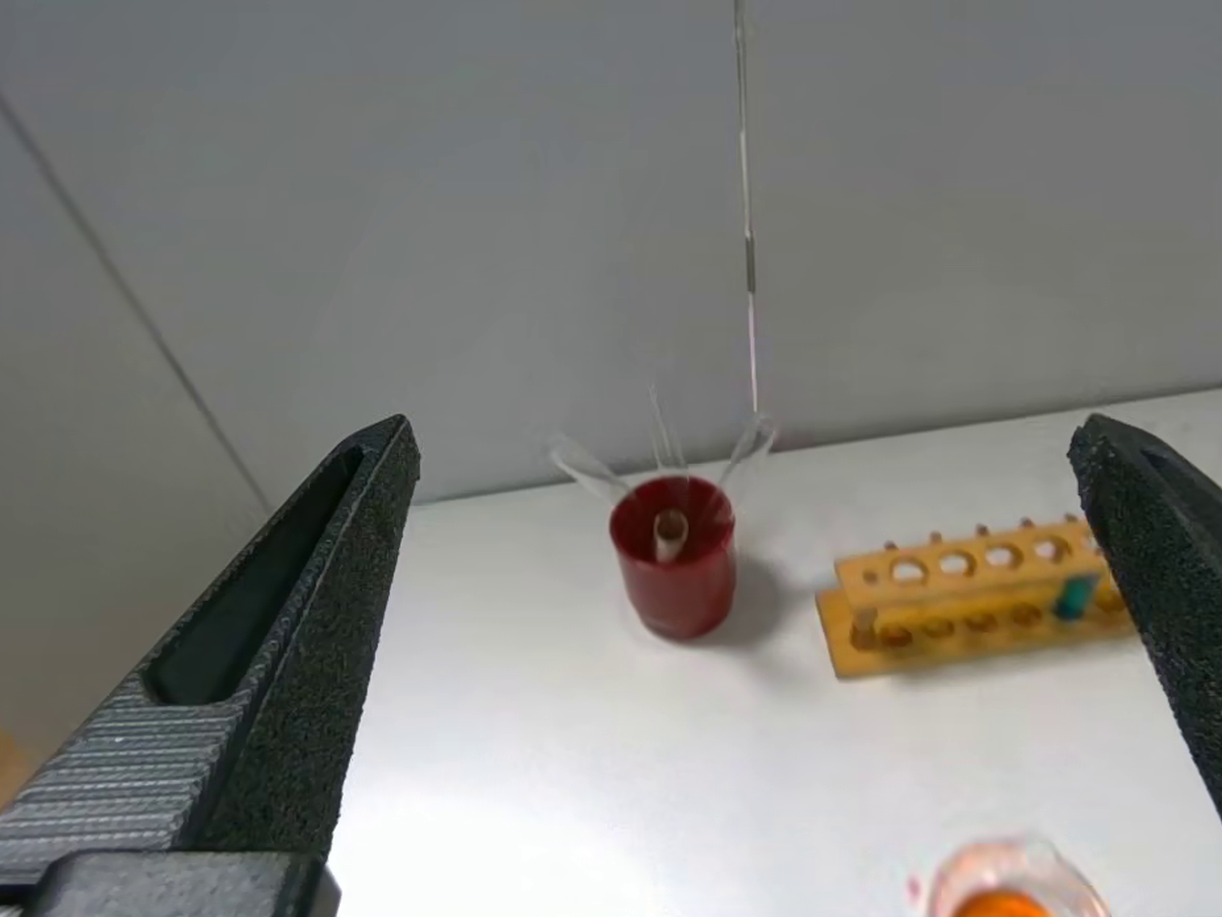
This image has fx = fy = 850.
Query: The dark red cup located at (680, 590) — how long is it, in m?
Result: around 0.111 meters
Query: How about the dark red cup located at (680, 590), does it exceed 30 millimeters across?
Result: yes
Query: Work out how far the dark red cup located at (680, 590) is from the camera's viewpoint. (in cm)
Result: About 54.8 centimeters from the camera.
